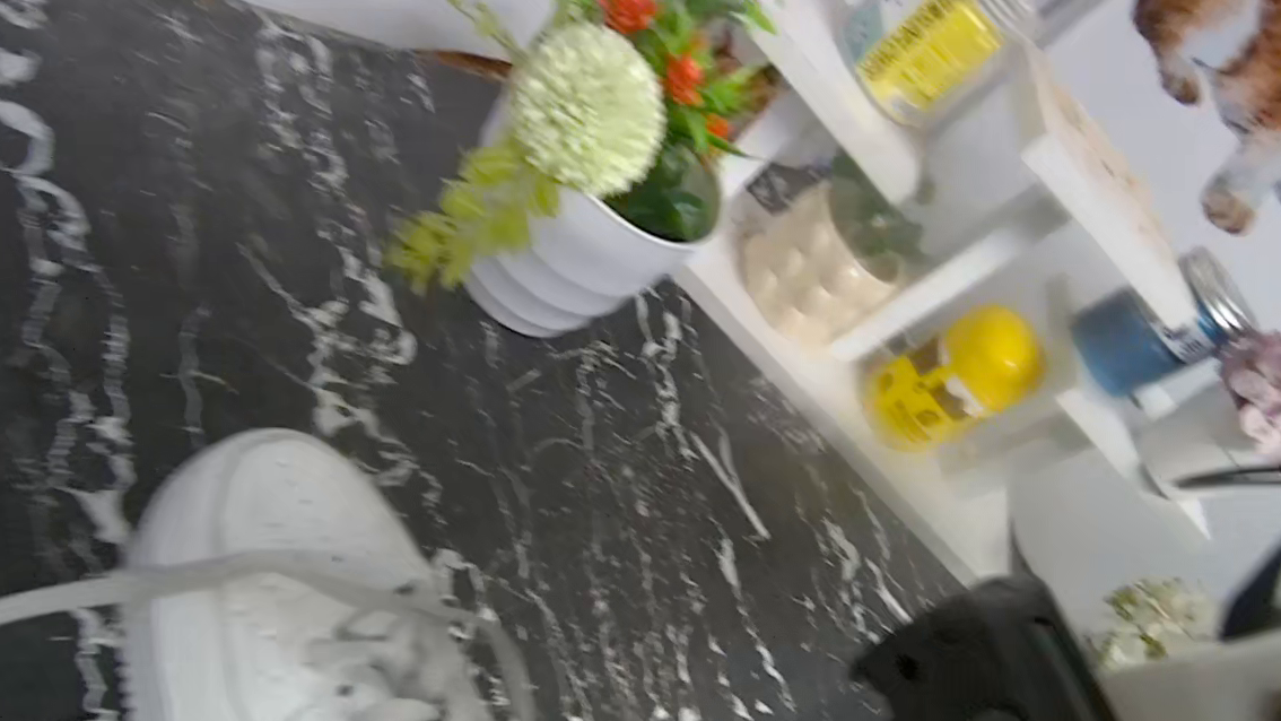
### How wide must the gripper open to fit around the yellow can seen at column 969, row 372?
That'd be about 6.7 centimeters.

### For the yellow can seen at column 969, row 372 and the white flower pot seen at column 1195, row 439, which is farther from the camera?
It's the yellow can.

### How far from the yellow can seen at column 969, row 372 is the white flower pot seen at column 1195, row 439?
approx 13.6 centimeters

